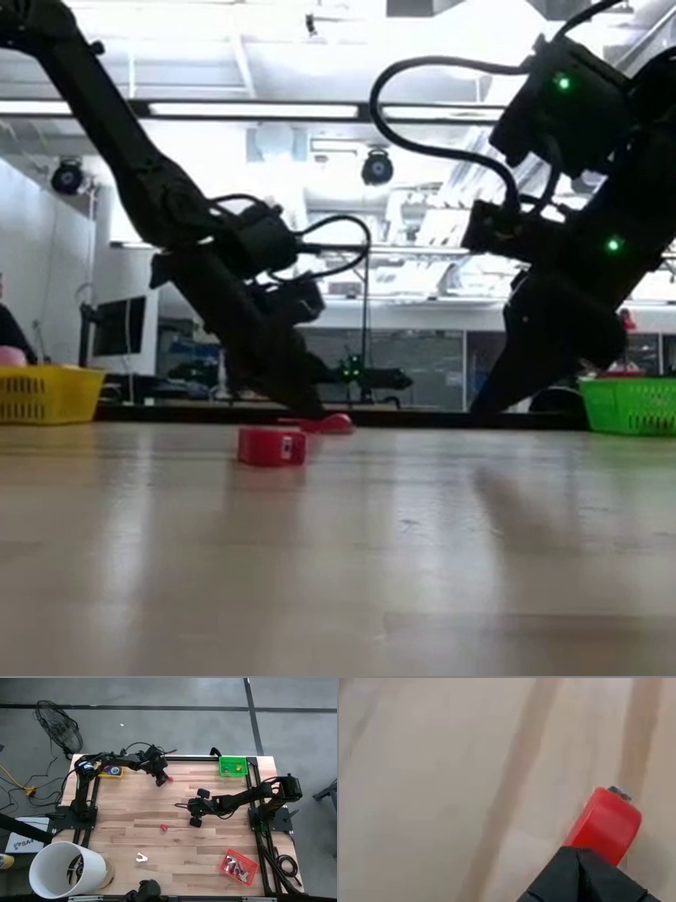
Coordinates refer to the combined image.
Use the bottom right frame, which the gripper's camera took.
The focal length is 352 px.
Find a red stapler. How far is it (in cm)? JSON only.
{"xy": [604, 825], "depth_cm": 10.1}
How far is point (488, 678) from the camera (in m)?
0.116
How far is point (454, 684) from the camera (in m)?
0.112
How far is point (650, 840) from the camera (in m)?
0.110
